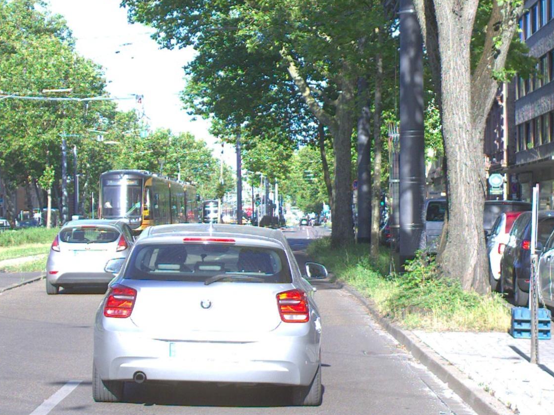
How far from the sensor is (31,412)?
1207cm

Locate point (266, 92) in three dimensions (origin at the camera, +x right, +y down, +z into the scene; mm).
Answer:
(-515, -5375, 79140)

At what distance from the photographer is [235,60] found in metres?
74.5

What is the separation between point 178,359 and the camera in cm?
1231

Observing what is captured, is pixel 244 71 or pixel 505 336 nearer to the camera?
pixel 505 336

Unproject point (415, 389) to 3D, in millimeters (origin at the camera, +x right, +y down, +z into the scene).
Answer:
(1178, 1539, 14325)

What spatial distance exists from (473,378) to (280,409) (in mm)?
2255

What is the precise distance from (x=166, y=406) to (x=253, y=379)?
3.32 feet

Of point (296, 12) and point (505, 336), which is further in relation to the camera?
point (296, 12)

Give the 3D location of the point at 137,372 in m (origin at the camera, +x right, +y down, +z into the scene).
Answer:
(-1.01, 1.18, 12.11)

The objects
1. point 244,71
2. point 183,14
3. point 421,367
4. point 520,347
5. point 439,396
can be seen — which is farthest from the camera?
point 244,71

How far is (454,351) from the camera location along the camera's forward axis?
1710 centimetres

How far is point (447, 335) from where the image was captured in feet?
63.4

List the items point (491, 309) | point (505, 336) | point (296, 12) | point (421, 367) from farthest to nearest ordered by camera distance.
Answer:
point (296, 12) → point (491, 309) → point (505, 336) → point (421, 367)

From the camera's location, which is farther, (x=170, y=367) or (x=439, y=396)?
(x=439, y=396)

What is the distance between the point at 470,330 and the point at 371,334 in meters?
1.47

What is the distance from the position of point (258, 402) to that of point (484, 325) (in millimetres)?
8089

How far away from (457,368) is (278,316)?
3956 millimetres

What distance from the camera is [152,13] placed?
62.3 metres

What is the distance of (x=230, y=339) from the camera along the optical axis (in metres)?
11.9

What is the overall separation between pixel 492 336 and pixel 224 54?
57.1m

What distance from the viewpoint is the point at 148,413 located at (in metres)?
12.2

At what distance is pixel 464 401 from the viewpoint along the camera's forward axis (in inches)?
528
